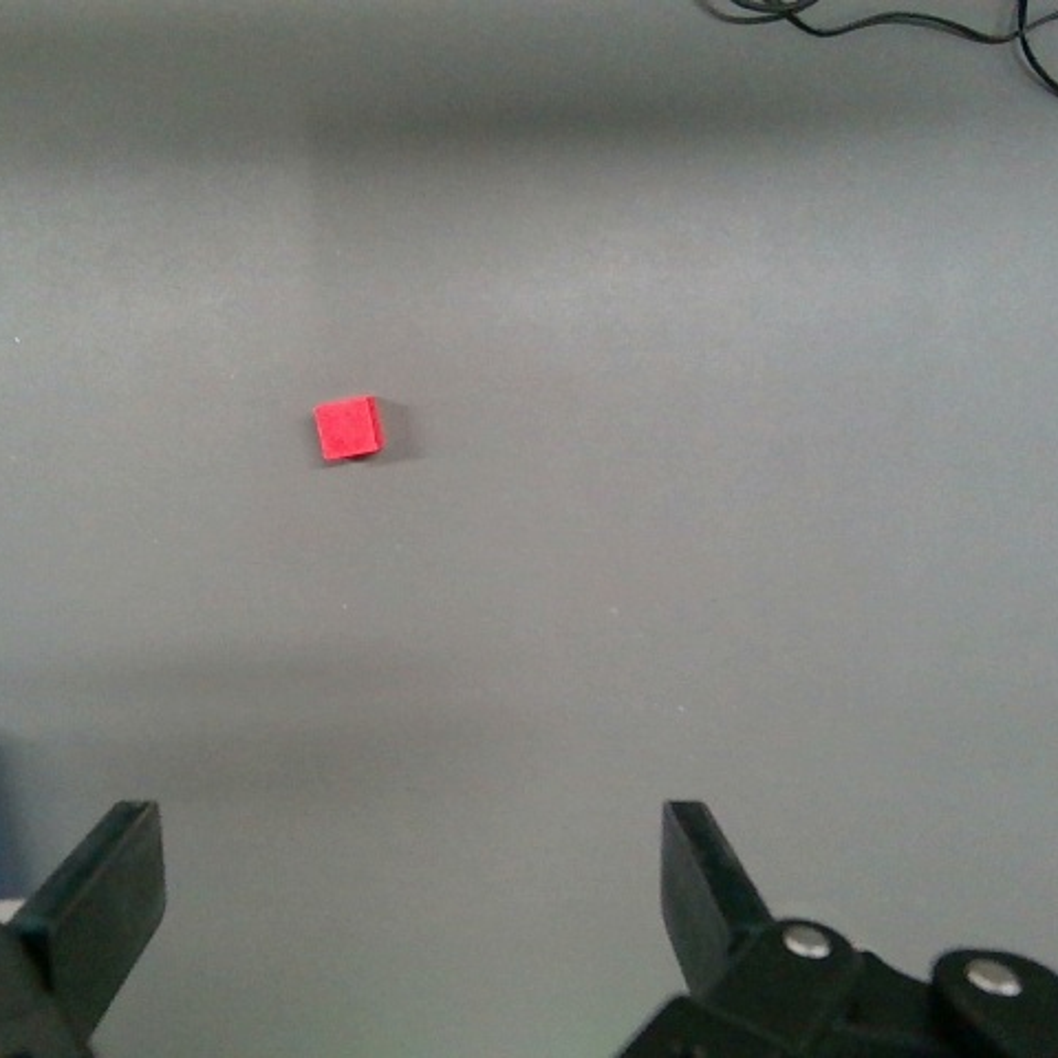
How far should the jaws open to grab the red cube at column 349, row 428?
1.6 inches.
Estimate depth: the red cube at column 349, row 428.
22.4 inches.
